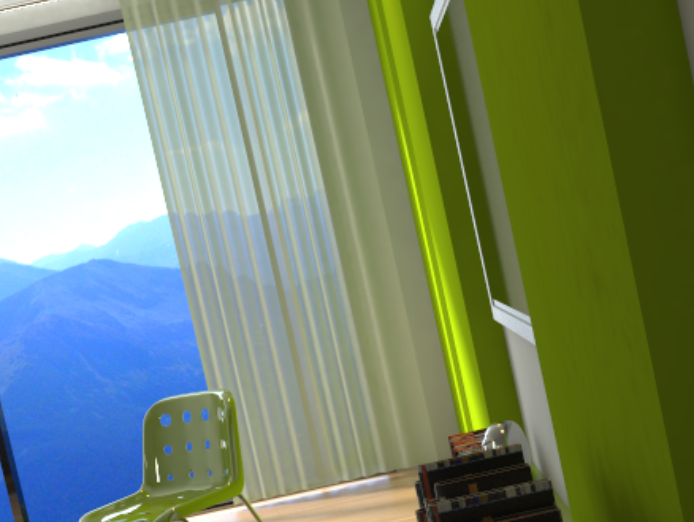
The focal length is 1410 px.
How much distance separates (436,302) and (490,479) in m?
4.31

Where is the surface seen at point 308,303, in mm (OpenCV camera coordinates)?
(-186, 208, 6767)

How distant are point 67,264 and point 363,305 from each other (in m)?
6.81

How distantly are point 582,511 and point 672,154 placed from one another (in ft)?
3.54

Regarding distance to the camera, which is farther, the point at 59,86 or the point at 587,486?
the point at 59,86

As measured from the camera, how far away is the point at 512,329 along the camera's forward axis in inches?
147

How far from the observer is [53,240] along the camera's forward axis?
13.0 metres

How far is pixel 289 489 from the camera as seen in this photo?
678 centimetres

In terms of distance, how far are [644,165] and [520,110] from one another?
2.13 ft

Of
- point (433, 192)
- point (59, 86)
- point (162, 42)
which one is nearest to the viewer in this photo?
point (433, 192)

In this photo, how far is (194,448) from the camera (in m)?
4.97

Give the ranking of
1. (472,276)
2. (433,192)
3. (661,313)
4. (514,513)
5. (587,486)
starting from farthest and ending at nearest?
(433,192) > (472,276) > (587,486) > (514,513) > (661,313)

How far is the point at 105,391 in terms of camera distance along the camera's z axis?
13.1m

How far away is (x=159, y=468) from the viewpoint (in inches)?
198

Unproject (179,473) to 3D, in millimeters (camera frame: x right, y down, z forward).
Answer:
(-596, 759, 5002)

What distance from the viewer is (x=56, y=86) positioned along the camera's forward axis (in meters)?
13.1

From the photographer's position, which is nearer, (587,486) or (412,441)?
(587,486)

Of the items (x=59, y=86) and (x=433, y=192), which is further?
(x=59, y=86)

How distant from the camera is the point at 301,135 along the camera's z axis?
678cm

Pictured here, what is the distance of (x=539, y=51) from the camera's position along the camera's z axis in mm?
1822

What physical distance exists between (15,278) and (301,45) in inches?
274

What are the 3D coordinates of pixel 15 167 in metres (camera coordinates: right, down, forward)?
(-3.03, -0.85, 13.02)
